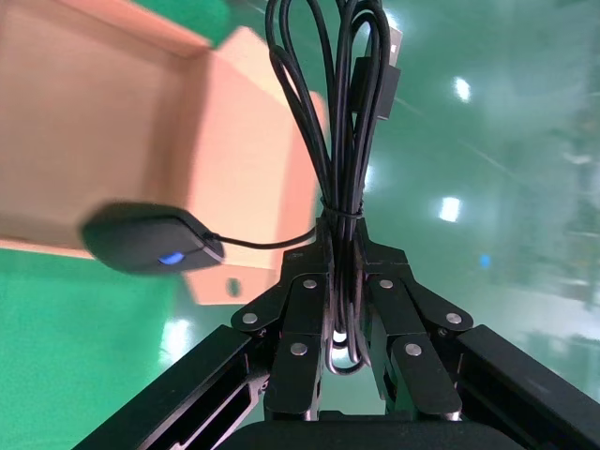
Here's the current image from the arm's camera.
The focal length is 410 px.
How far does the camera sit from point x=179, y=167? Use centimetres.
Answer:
approximately 45.2 centimetres
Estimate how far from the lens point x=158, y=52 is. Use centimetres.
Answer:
approximately 45.4 centimetres
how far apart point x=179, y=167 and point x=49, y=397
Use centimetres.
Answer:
approximately 26.1 centimetres
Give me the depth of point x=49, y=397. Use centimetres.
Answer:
approximately 40.1 centimetres
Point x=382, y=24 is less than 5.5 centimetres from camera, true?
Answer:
no
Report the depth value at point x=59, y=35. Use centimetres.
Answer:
approximately 39.5 centimetres
